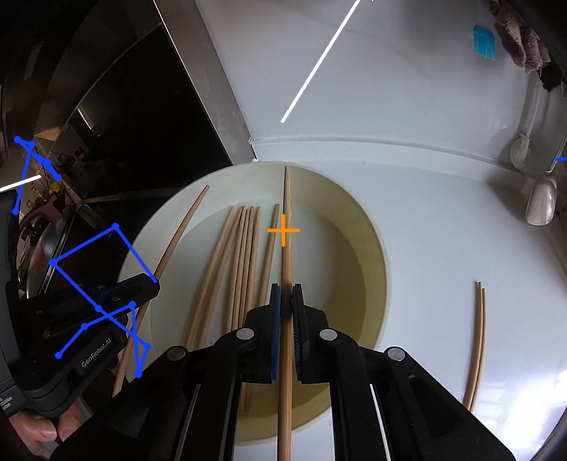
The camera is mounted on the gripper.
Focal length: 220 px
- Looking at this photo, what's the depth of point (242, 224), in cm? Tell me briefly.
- Point (242, 224) is at a depth of 26.6 cm.
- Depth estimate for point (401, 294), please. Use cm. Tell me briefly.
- Measured from the camera, point (401, 294) is 20.5 cm away.
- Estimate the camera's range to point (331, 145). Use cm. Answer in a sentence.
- From where the picture was taken, point (331, 145) is about 31.4 cm away.
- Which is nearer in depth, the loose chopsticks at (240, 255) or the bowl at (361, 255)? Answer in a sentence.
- Depth-wise, of the loose chopsticks at (240, 255) and the bowl at (361, 255), the nearer is the bowl.
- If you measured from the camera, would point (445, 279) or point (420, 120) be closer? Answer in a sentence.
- Between point (445, 279) and point (420, 120), the one that comes first in depth is point (445, 279).
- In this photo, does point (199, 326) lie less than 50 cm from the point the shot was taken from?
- yes
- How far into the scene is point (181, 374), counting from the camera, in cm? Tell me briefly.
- Point (181, 374) is at a depth of 5.6 cm.
